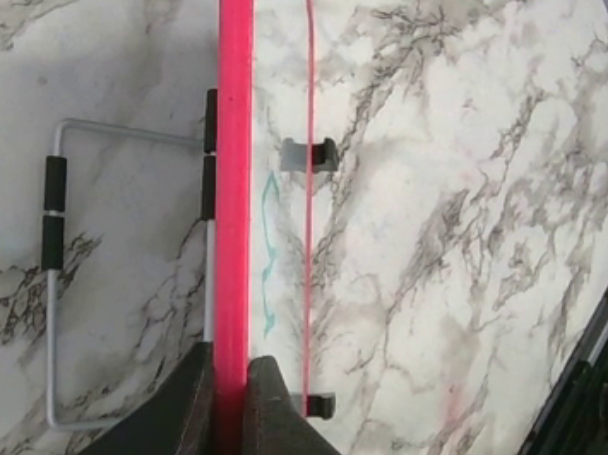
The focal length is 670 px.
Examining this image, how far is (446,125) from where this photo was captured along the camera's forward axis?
0.525m

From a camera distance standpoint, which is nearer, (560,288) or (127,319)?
(127,319)

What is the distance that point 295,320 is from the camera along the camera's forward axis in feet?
1.371

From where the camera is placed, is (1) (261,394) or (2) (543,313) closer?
(1) (261,394)

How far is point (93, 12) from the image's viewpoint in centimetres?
34.4

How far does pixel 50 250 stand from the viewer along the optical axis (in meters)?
0.318

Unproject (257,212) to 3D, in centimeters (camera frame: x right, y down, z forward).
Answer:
(-2.8, -0.8, 40.3)

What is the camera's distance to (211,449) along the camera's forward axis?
8.7 cm

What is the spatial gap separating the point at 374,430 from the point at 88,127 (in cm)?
27.6

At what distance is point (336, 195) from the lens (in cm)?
44.8

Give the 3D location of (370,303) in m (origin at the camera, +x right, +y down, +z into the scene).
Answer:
(0.045, 0.053, 0.462)

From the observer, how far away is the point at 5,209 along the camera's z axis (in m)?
0.308

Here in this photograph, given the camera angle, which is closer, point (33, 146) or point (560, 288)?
point (33, 146)

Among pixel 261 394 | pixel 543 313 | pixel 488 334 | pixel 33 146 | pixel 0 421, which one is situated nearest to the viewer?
pixel 261 394

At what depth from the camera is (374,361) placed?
1.515 ft

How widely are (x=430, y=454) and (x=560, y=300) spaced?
213 millimetres

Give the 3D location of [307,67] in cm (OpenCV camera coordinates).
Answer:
(0.2, -10.1, 43.7)

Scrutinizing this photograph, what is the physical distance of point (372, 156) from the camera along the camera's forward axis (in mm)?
472

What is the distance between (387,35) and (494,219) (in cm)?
17.5

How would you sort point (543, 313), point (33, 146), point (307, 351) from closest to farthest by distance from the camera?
point (33, 146), point (307, 351), point (543, 313)

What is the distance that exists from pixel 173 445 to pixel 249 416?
1.6cm

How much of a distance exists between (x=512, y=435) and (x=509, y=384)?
4.4 centimetres

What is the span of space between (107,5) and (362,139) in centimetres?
19.1
